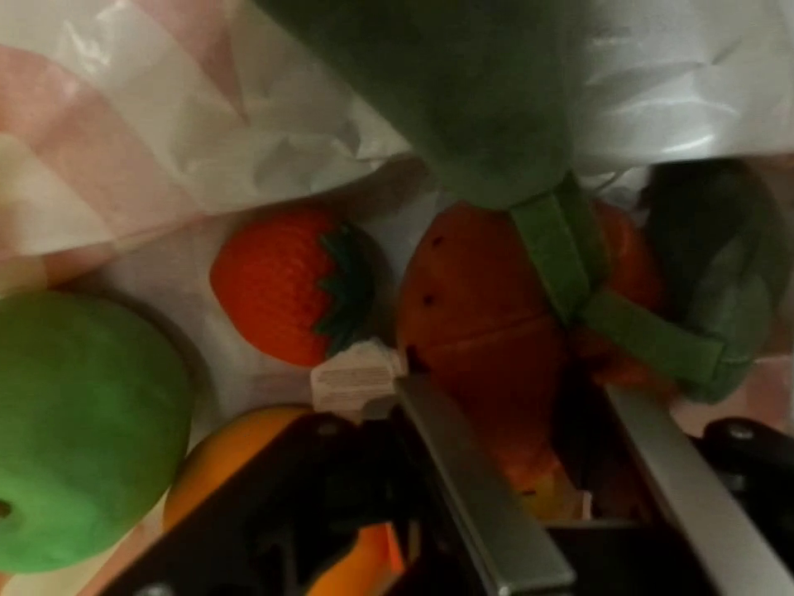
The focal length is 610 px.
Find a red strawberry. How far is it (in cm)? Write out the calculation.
Location: (270, 285)
Opposite edges: (232, 322), (362, 246)
Size in pixels = sqrt((362 - 232)^2 + (322 - 246)^2) = 151 px
Real size ≈ 4.5 cm
Depth = focal length * real size / size in pixels = 610 * 4.5 / 151 = 18.2 cm
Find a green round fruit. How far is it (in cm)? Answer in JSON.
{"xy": [44, 430], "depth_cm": 16.6}
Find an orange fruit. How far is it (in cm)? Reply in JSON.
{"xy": [222, 454], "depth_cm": 20.3}
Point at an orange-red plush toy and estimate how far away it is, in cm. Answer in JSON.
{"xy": [477, 306], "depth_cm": 13.8}
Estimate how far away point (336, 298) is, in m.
0.177
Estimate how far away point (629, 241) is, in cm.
14.0
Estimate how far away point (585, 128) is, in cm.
13.4
